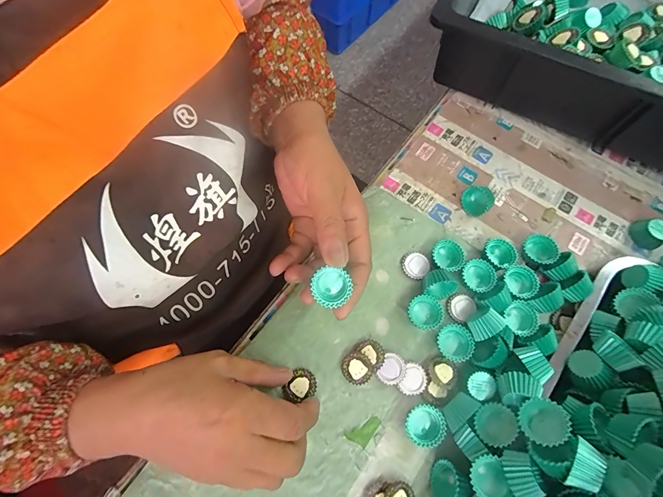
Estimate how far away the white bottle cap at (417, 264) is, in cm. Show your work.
Opposite edges: (401, 265), (430, 265)
Actual size ≈ 3.0 cm
Apparent size = 430 − 401 = 29 px
Focal length ≈ 330 px
Depth = focal length × actual size ÷ apparent size = 330 × 3.0 ÷ 29 = 34.1 cm
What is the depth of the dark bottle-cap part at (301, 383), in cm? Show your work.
Opposite edges: (299, 367), (299, 403)
Actual size ≈ 3.1 cm
Apparent size = 403 − 367 = 36 px
Depth = focal length × actual size ÷ apparent size = 330 × 3.1 ÷ 36 = 28.4 cm
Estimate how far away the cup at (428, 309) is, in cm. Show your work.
Opposite edges: (407, 311), (444, 311)
Actual size ≈ 3.5 cm
Apparent size = 444 − 407 = 37 px
Depth = focal length × actual size ÷ apparent size = 330 × 3.5 ÷ 37 = 31.2 cm
